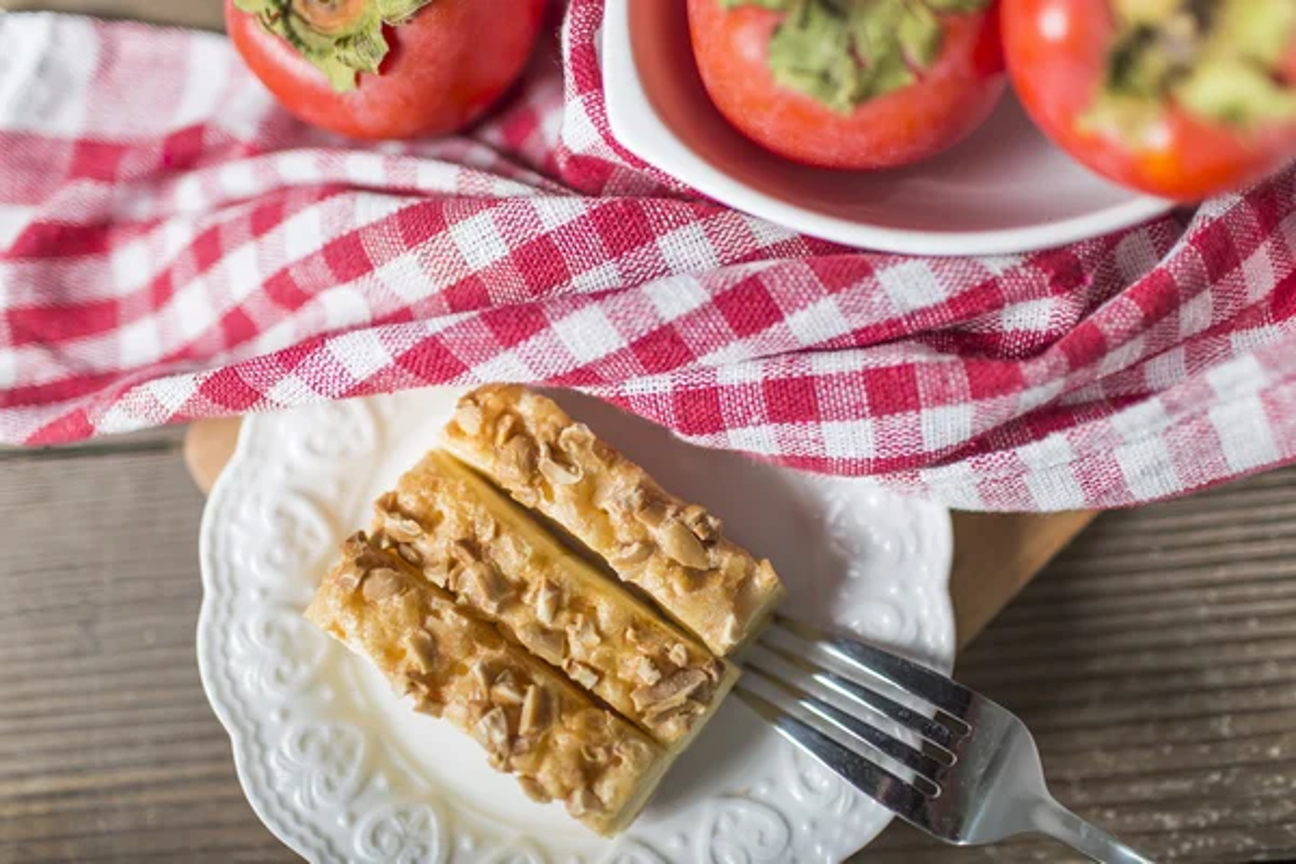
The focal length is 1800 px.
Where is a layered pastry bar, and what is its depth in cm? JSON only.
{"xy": [551, 599], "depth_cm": 34.2}
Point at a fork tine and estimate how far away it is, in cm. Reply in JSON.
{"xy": [858, 696], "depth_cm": 34.5}
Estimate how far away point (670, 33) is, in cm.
32.3
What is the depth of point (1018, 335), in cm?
33.8
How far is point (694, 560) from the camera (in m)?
0.339
